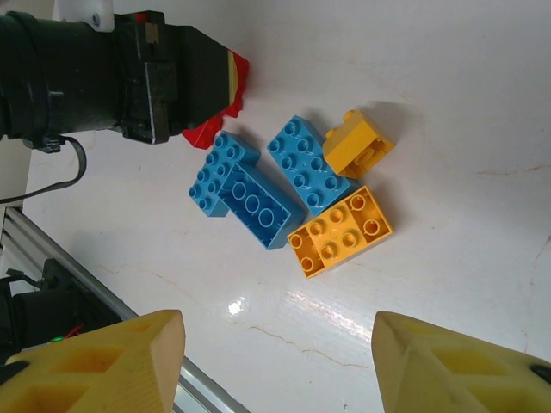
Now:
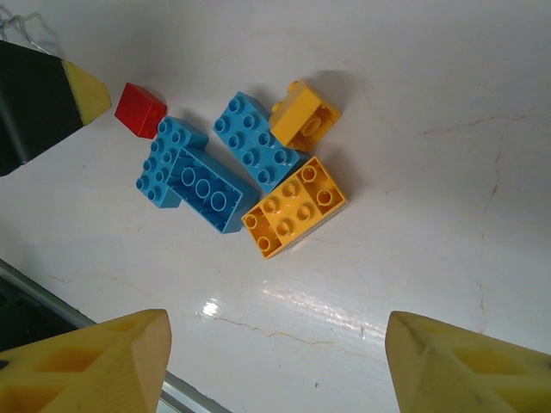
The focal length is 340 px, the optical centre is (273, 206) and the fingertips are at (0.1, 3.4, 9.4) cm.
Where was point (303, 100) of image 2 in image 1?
[359, 132]
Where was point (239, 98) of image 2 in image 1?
[295, 122]
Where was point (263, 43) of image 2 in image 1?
[322, 69]
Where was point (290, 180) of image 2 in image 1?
[338, 206]
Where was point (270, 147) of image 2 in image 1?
[322, 172]
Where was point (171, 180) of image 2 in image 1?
[222, 192]
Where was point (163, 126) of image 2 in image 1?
[219, 140]
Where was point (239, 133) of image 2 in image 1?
[292, 155]
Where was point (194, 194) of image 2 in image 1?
[243, 208]
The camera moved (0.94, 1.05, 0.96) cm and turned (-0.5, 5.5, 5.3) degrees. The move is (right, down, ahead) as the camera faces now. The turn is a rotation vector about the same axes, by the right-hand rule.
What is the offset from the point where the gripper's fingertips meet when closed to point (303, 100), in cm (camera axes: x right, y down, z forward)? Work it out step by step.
Same point in image 1: (359, 132)
Lens distortion: small
With the camera's turn undone = (359, 132) rotated by (0.5, -5.5, -5.3) degrees = (318, 124)
Disparity in y = 124 - 100 = 24 px
Pixels from centre = 124 - 206 = -82 px
Depth = (focal length · move down - pixels from centre · move ahead) / disparity = (340 · 1.05 - (-82) · 0.96) / 24 = (357 - (-78.72)) / 24 = 435.72 / 24 = 18.2 cm
Right of the camera = (x - centre x) · depth / focal length = (303 - 273) · 18.2 / 340 = 1.6 cm
Down from the camera = (y - centre y) · depth / focal length = (100 - 206) · 18.2 / 340 = -5.7 cm
From the fingertips = (right, down, depth) - fingertips = (1.6, -5.7, 18.2) - (0.1, 3.4, 9.4) = (1.5, -9.1, 8.8) cm
Would closing now pinch that exact spot? no
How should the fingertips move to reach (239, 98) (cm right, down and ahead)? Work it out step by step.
Same point in image 1: (295, 122)
Lens distortion: small
With the camera's turn undone = (295, 122) rotated by (0.5, -5.5, -5.3) degrees = (254, 119)
Disparity in y = 119 - 98 = 21 px
Pixels from centre = 119 - 206 = -87 px
Depth = (focal length · move down - pixels from centre · move ahead) / disparity = (340 · 1.05 - (-87) · 0.96) / 21 = (357 - (-83.52)) / 21 = 440.52 / 21 = 21.0 cm
Right of the camera = (x - centre x) · depth / focal length = (239 - 273) · 21.0 / 340 = -2.1 cm
Down from the camera = (y - centre y) · depth / focal length = (98 - 206) · 21.0 / 340 = -6.7 cm
From the fingertips = (right, down, depth) - fingertips = (-2.1, -6.7, 21.0) - (0.1, 3.4, 9.4) = (-2.2, -10.1, 11.6) cm
Would closing now pinch that exact spot? no
